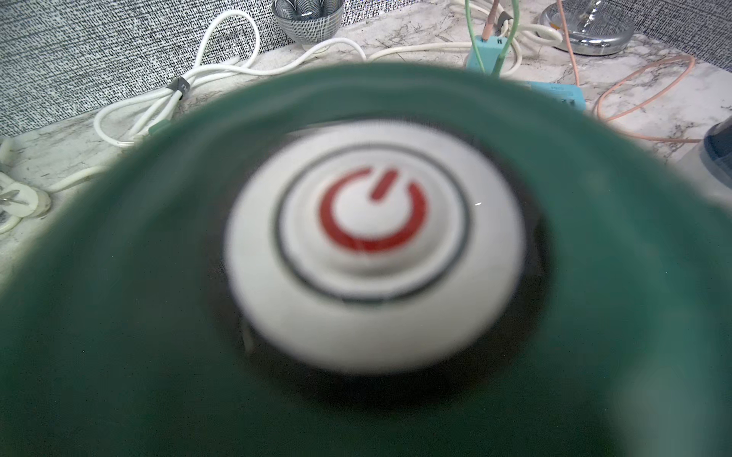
[request] Distance of the spot at column 251, row 32 from the lens? Use cm. Return JSON.
[reply] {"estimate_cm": 39.7}
[request] How far away from the viewer does the spot at column 107, row 160 sit? Use cm. Return JSON.
[reply] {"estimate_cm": 29.5}
[request] Estimate the camera's range to the spot at column 559, row 36. Use cm. Return JSON.
[reply] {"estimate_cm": 38.4}
[request] Report the depth difference of the spot at column 590, row 44 with respect to the spot at column 472, row 415. Use cm. Return JSON.
[reply] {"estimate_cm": 30.5}
[request] Quick one: depth of the spot at column 453, row 31? Use cm. Return JSON.
[reply] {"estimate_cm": 40.0}
[request] How far into the scene is the spot at column 191, row 45, counting from the camera? Use cm. Return JSON.
[reply] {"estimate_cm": 39.7}
